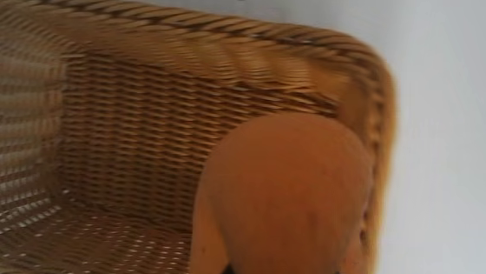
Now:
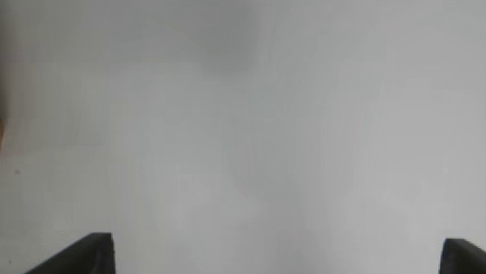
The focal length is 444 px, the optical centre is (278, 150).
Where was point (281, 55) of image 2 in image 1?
out of view
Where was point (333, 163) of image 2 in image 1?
out of view
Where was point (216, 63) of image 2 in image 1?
out of view
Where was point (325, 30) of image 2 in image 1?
out of view
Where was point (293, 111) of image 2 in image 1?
out of view
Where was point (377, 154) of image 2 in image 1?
out of view
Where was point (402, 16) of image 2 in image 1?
out of view
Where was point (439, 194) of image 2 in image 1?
out of view
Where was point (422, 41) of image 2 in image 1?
out of view
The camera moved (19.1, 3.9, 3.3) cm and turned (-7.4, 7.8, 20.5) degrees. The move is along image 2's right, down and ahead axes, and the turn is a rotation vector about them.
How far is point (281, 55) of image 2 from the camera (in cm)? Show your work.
Match in image 1: out of view, so can't triangulate
Estimated depth ≈ 28.5 cm
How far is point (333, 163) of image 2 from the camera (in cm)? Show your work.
Match in image 1: out of view, so can't triangulate
Estimated depth ≈ 30.1 cm
